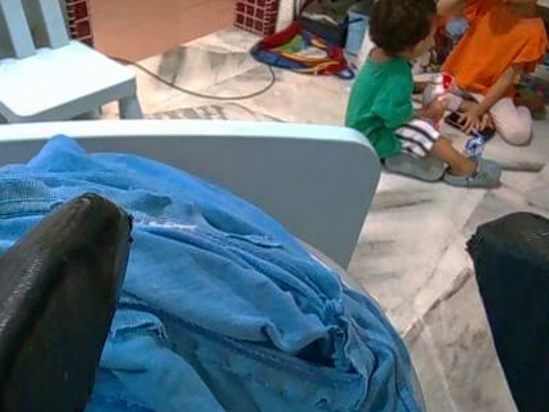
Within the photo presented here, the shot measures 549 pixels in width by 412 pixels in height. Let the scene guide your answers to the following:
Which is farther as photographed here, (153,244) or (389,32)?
(389,32)

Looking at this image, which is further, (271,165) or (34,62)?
(34,62)

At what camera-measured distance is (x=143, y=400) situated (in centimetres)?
21.1

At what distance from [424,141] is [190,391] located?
1260mm

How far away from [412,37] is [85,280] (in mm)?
1309

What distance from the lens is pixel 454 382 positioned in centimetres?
100.5

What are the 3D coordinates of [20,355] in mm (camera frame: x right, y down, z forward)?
(-30, 17, 61)

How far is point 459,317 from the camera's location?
43.98 inches

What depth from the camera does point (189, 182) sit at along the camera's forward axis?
0.987 ft

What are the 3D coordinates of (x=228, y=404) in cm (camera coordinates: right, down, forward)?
(-2.0, 8.6, 23.2)

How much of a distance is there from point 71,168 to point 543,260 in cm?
23.8

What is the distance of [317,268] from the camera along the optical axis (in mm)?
251

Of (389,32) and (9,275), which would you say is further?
(389,32)

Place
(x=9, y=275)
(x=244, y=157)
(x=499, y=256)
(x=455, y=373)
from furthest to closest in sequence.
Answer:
(x=455, y=373) → (x=244, y=157) → (x=499, y=256) → (x=9, y=275)

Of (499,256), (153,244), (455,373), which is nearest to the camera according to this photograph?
(499,256)

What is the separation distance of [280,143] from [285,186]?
0.126 ft

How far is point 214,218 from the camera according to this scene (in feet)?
0.88

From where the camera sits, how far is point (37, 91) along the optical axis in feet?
3.59

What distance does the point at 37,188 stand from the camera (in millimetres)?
237

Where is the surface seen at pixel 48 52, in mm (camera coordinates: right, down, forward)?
(-526, -357, 1231)

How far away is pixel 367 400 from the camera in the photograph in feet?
0.80

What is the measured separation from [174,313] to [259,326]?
0.117 feet

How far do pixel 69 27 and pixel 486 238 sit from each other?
140.5 cm
